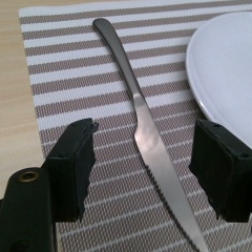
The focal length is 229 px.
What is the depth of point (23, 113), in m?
0.177
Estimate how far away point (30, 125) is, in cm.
17.2
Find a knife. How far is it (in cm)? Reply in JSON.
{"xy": [149, 138], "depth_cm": 17.6}
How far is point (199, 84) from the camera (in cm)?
19.3
